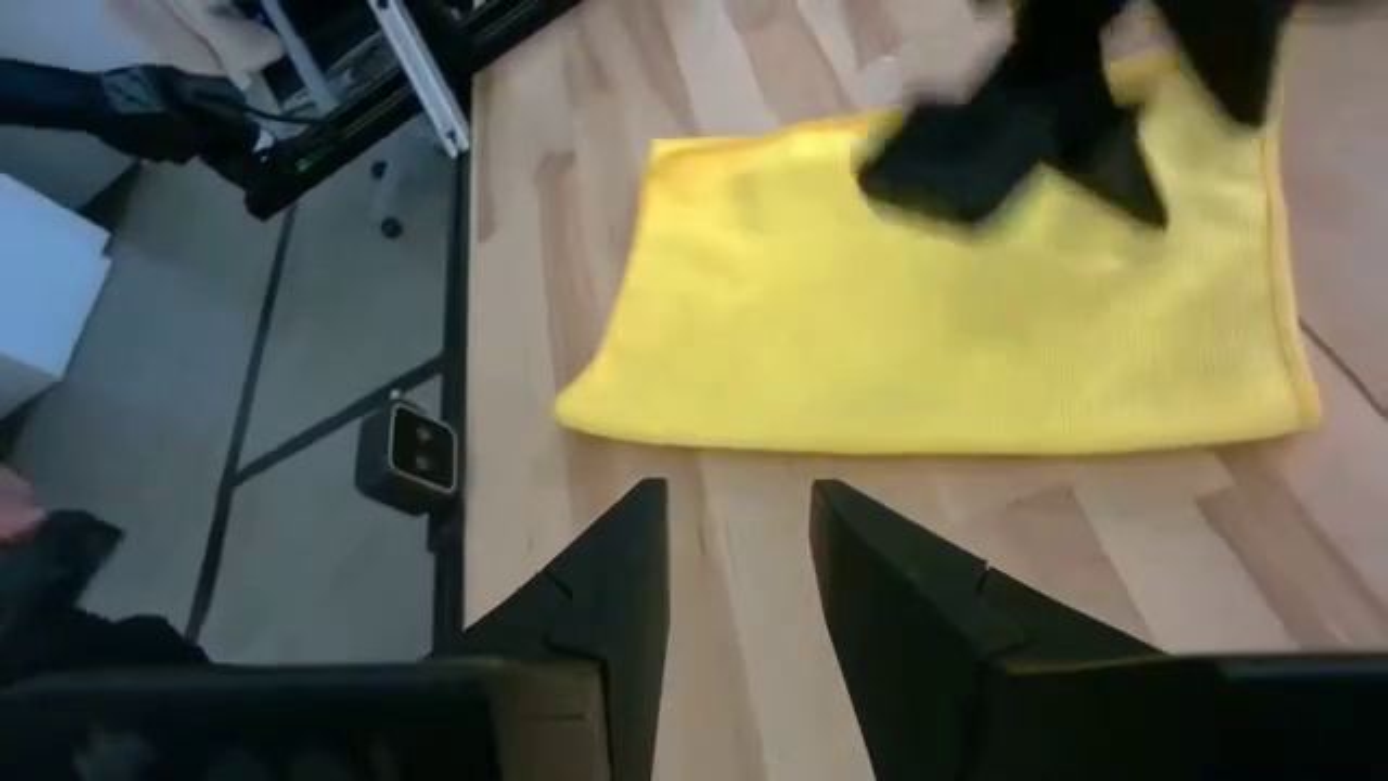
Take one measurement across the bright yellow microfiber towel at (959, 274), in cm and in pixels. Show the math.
Physical span ≈ 29.0 cm
Opposite edges: (613, 309), (1287, 241)
Span in pixels = √((1287 - 613)² + (309 - 241)²) = 677 px
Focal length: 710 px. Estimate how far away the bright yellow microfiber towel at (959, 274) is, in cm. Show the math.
Distance = focal length × physical span / span in pixels = 710 × 29.0 / 677 = 30.4 cm
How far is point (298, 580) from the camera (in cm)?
173.8
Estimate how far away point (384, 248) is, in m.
2.33
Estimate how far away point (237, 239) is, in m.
3.00
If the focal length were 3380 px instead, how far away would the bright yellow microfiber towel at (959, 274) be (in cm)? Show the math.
Distance = focal length × physical span / span in pixels = 3380 × 29.0 / 677 = 144.8 cm
